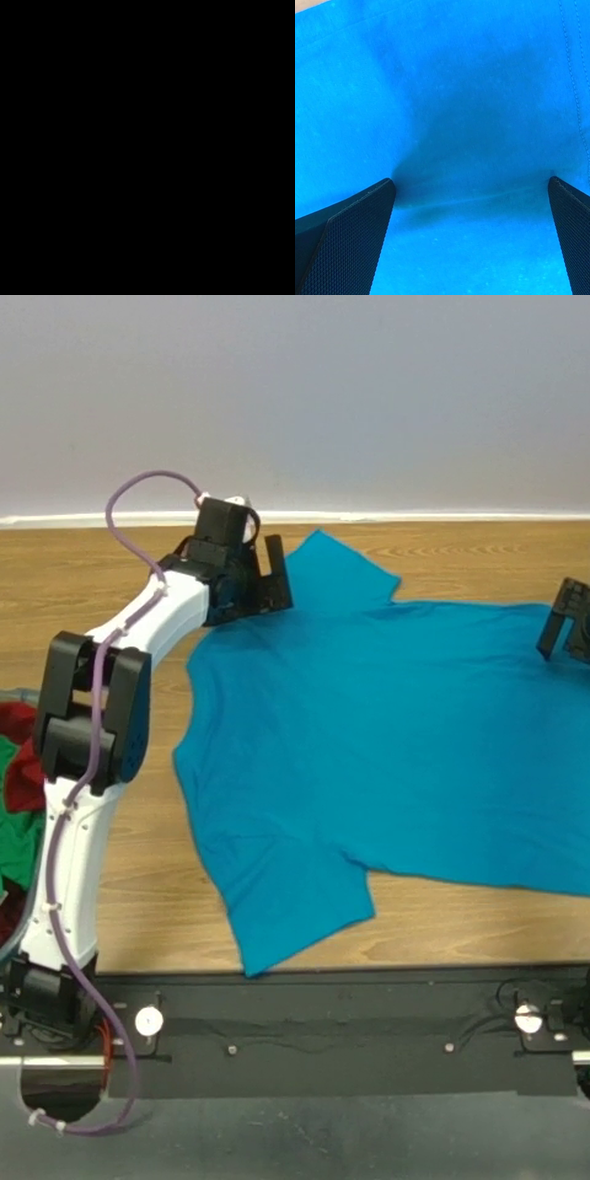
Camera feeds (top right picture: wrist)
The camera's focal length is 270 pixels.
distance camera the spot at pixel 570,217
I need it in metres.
about 0.106 metres
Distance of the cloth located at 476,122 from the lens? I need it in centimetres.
about 13.8 centimetres
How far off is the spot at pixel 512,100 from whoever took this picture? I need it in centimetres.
about 13.1 centimetres
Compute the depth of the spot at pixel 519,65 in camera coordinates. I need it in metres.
about 0.125 metres
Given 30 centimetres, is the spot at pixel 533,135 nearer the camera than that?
yes
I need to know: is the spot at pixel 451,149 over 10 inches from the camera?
no
